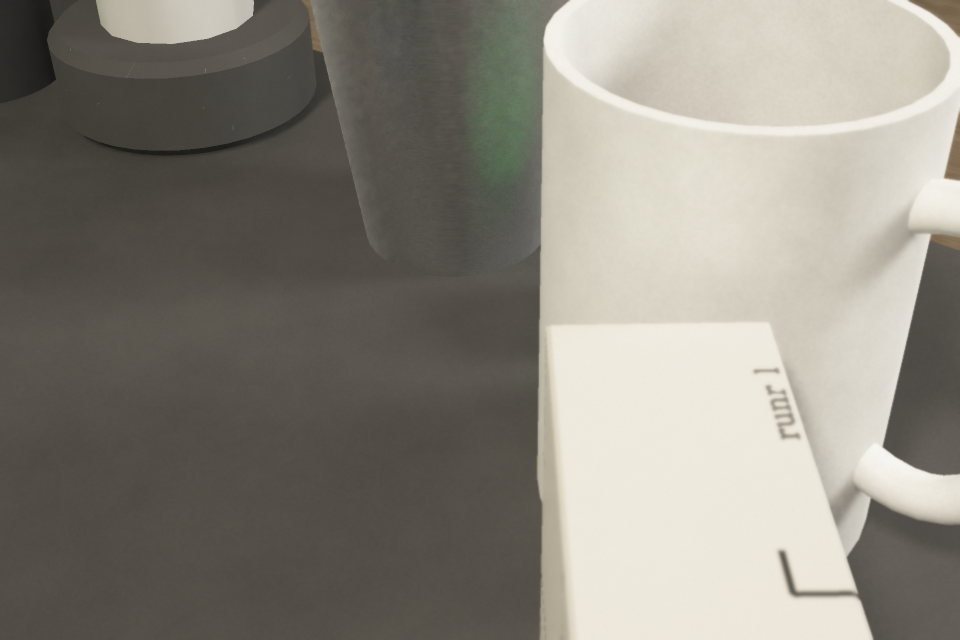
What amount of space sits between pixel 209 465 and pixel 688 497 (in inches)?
6.38

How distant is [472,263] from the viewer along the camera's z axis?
37.0cm

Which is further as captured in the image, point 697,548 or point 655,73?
point 655,73

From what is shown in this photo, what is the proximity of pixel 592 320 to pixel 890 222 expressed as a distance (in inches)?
2.28

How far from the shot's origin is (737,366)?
7.91 inches

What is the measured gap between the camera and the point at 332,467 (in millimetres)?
305

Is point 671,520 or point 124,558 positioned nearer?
point 671,520

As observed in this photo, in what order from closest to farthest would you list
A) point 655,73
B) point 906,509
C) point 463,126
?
point 906,509, point 655,73, point 463,126

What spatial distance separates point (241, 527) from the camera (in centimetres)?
28.9

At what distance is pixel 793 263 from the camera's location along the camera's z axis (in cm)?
21.8

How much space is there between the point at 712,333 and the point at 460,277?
6.73 inches

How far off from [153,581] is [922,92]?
19.2 centimetres

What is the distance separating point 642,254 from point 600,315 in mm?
19

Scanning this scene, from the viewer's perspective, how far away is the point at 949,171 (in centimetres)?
227.6

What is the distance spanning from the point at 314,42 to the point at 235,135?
2447mm

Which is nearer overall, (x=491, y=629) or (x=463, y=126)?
(x=491, y=629)

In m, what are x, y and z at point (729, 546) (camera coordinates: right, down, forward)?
(0.034, 0.031, 0.169)

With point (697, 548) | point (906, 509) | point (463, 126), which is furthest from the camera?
point (463, 126)

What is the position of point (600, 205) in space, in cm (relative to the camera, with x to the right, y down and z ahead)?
(2.2, -2.1, 22.6)

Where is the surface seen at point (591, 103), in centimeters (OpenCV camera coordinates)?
(1.9, -3.8, 21.8)

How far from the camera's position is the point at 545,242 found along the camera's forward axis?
253 mm

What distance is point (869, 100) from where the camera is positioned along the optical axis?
0.262 meters

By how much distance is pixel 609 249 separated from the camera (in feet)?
0.754
